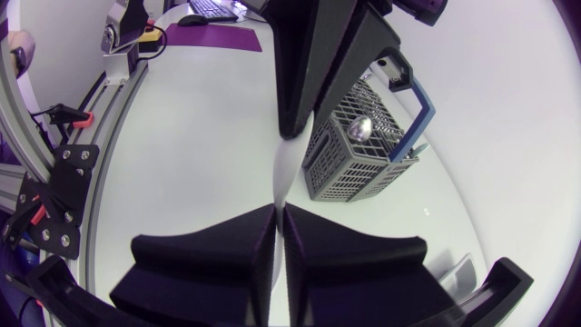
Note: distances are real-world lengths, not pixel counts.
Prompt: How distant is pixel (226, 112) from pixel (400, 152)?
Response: 30.6cm

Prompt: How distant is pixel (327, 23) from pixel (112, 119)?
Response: 33.2cm

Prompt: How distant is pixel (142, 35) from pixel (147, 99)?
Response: 24.3cm

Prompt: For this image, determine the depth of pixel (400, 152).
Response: 22.8cm

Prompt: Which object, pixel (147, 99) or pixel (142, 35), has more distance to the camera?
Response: Pixel (142, 35)

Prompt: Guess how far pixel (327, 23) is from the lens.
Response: 7.2cm

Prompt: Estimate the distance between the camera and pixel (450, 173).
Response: 52.8cm

